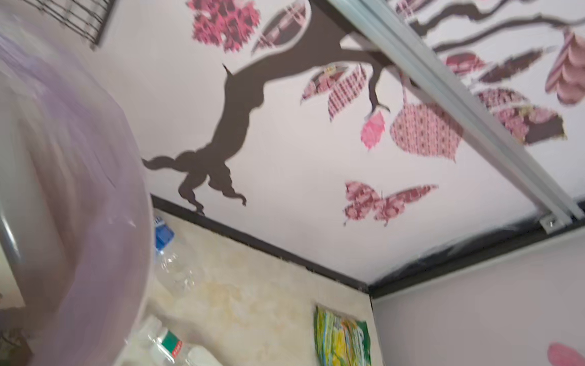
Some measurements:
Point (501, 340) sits 29.6 inches from the camera.
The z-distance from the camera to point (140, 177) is 8.2 inches.
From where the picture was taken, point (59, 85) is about 8.2 inches away.
